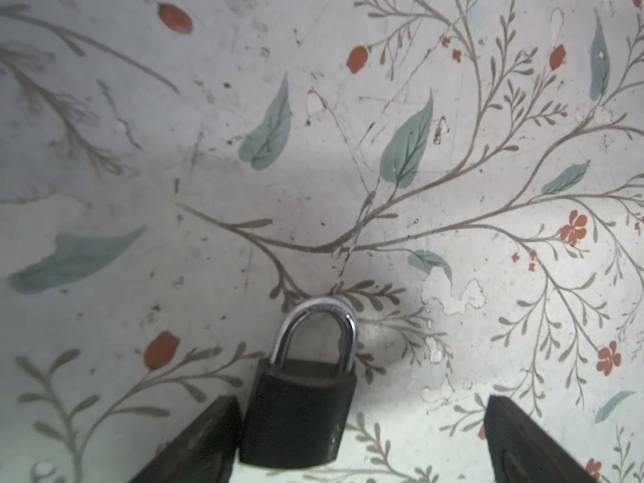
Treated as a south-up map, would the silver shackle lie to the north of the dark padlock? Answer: No.
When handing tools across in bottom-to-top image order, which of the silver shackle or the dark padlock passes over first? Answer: The dark padlock.
